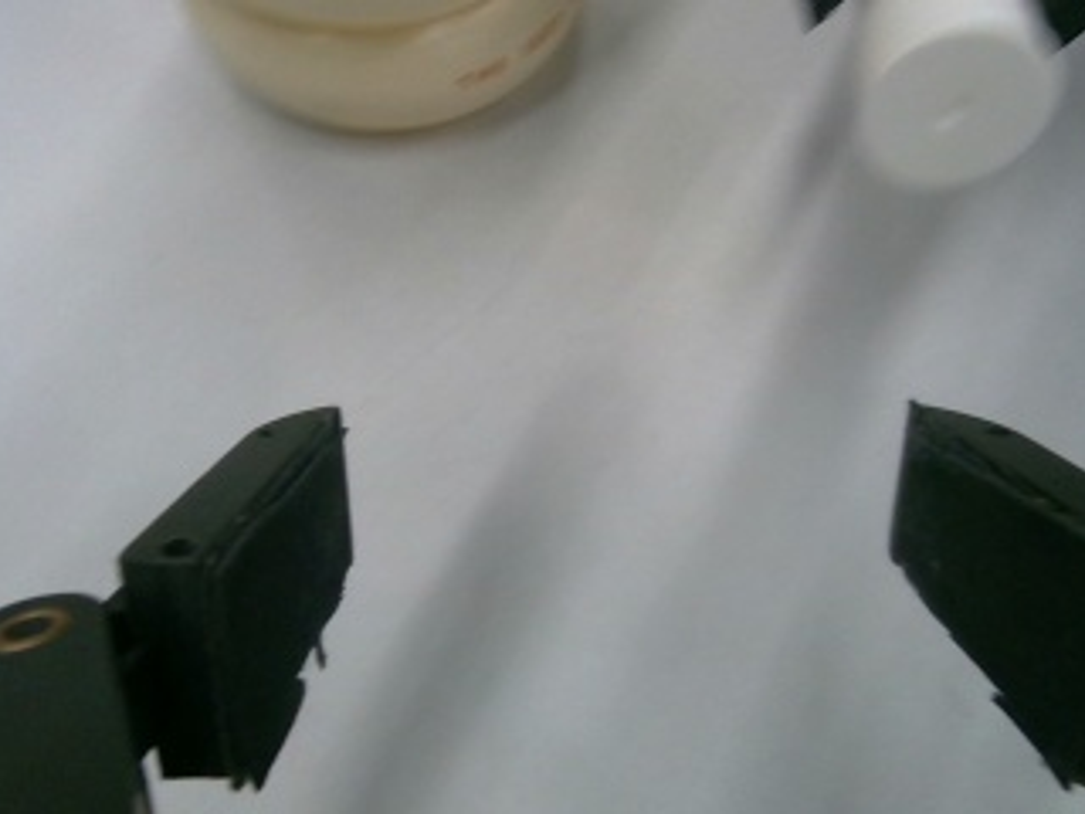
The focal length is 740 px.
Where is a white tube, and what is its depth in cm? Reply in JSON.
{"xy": [957, 72], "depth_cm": 11.2}
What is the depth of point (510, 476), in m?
0.17
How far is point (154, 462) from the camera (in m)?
0.16
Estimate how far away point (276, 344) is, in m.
0.17
